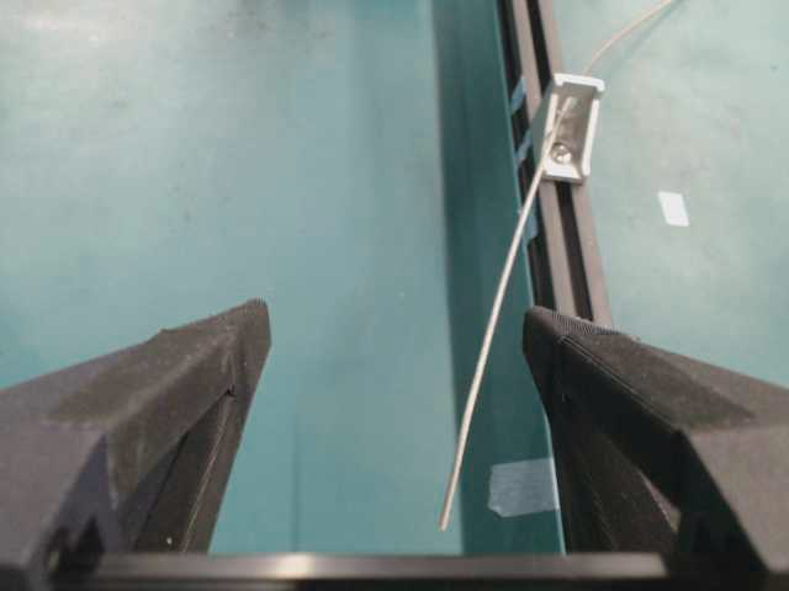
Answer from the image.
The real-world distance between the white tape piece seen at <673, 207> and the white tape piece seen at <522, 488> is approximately 15.7 centimeters.
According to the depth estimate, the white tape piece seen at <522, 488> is 26.4 centimeters from the camera.
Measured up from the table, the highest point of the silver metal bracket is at 6.2 centimeters.
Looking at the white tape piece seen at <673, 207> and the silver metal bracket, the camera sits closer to the silver metal bracket.
